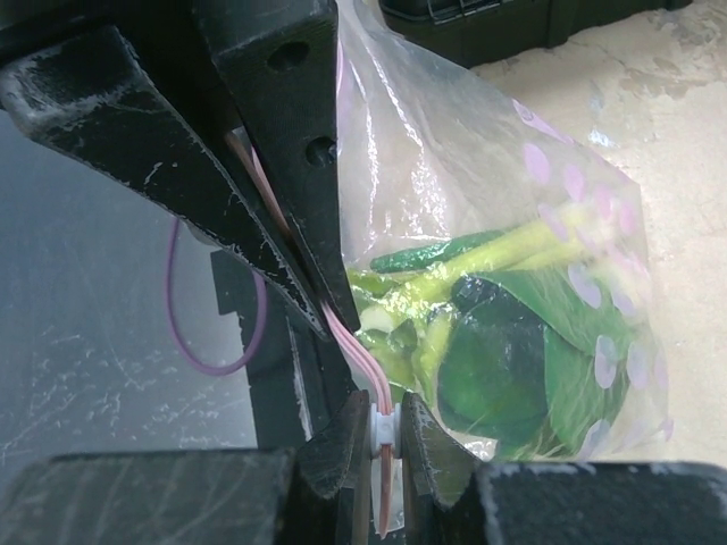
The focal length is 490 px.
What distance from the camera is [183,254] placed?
50.9cm

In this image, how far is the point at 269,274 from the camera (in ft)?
0.461

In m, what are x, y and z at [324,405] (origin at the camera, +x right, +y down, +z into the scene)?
(-0.034, 0.117, 0.434)

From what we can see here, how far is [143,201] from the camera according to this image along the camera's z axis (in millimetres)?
539

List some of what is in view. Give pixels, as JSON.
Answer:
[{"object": "clear zip-top bag", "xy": [587, 226]}, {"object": "white slider", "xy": [382, 420]}, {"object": "zipper", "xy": [368, 366]}, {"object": "leafy green food", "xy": [496, 351]}]

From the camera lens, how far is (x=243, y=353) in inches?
18.21

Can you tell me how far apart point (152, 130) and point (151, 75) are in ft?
0.038

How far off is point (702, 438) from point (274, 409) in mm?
348

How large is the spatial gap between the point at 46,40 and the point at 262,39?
0.102 feet

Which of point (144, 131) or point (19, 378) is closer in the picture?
point (144, 131)

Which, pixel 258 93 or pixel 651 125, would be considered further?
pixel 651 125

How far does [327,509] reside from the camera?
4.2cm

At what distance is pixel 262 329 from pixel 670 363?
13.77 inches

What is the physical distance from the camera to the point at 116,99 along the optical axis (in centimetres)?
7.8

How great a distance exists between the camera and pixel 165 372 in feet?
1.571

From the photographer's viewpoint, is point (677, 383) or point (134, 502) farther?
point (677, 383)

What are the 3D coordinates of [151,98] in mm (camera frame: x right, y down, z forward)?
(-33, -28, 80)

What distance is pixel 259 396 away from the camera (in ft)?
1.469
